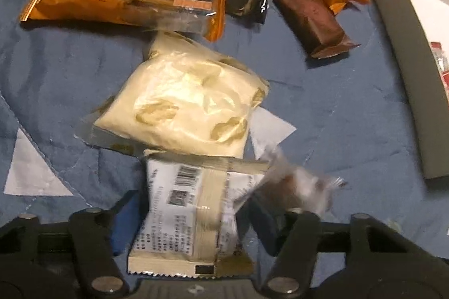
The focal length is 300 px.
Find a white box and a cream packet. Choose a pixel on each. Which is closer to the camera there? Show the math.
White box: at (392, 4), depth ≈ 24.2 cm
Cream packet: at (184, 104), depth ≈ 16.0 cm
Comparison: 16.0 < 24.2
Closer to the camera: cream packet
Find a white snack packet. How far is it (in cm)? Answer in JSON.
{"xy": [192, 208], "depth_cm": 13.1}
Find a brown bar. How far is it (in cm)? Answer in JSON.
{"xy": [312, 16], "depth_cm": 21.8}
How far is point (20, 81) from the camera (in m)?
0.156
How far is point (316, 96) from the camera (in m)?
0.210
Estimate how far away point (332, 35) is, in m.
0.219
